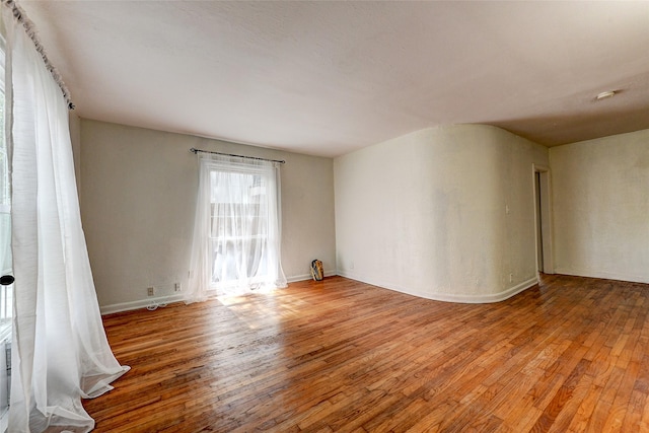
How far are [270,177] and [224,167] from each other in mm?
783

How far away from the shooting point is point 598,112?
10.8 ft

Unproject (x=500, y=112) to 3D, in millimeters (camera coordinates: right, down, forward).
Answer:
(2209, -1312, 3250)

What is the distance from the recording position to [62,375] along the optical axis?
1678mm

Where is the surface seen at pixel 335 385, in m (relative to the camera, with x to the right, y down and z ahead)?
(0.08, 1.22, 1.87)

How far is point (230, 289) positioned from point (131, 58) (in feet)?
10.6

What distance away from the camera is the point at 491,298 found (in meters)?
3.57

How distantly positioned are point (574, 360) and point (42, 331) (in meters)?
3.81

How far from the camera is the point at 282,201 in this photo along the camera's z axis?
4887mm

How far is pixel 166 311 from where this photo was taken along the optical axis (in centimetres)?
343

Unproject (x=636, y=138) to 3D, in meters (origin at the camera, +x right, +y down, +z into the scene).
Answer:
(5.03, -1.26, 4.17)

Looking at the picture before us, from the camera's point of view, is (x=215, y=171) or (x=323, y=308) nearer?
(x=323, y=308)

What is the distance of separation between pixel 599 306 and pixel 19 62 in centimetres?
583

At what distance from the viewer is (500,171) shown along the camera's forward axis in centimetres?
381

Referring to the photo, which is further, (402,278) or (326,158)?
(326,158)

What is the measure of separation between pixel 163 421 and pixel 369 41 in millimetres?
2839

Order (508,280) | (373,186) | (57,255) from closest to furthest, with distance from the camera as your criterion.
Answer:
1. (57,255)
2. (508,280)
3. (373,186)

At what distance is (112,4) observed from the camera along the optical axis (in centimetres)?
152

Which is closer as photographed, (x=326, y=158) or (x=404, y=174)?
(x=404, y=174)

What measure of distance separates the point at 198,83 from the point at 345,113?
5.30 ft

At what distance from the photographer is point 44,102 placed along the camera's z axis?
171 cm

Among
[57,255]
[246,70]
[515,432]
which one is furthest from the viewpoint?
[246,70]

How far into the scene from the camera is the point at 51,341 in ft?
5.45
